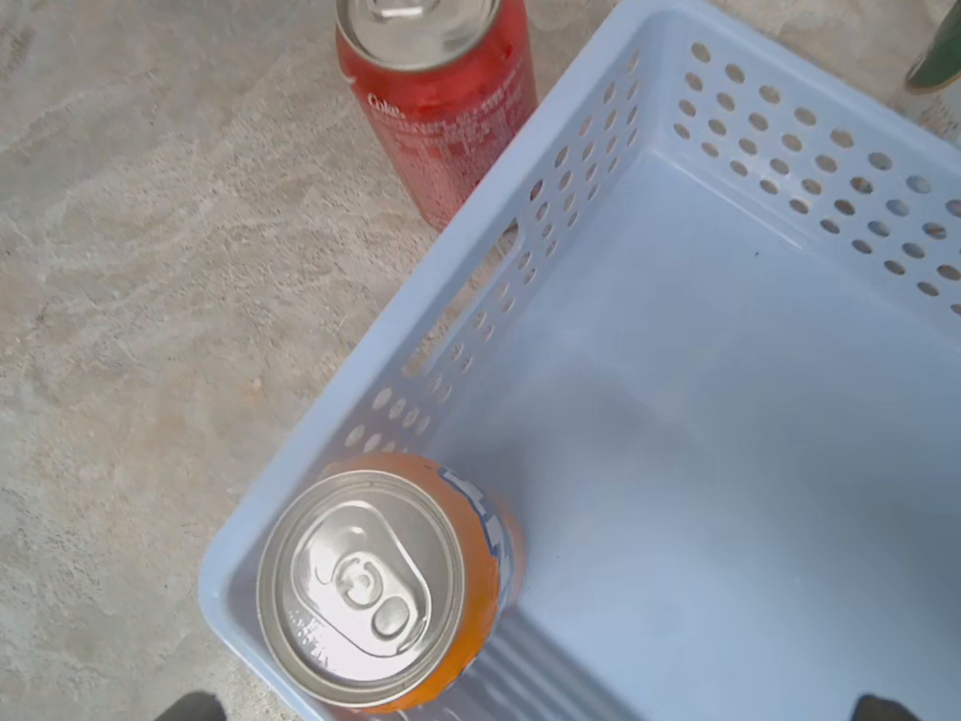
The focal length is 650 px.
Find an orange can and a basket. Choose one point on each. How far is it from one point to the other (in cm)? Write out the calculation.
Orange can: pixel (394, 552), depth ≈ 16.8 cm
Basket: pixel (867, 436), depth ≈ 27.2 cm
Gap across the image ≈ 17.7 cm
Depth gap = 27.2 - 16.8 = 10.4 cm
Straight-line distance = sqrt(gap across the image^2 + depth gap^2) = sqrt(17.7^2 + 10.4^2) = 20.5 cm
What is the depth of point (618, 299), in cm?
29.6
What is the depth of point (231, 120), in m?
0.346
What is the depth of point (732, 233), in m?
0.297
